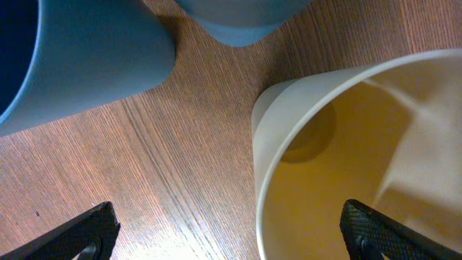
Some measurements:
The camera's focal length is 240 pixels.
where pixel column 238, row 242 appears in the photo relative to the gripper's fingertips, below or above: Below
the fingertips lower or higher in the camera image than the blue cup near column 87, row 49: Lower
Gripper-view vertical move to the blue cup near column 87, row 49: Up
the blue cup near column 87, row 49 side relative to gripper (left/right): Left
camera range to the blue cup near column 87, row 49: 8cm
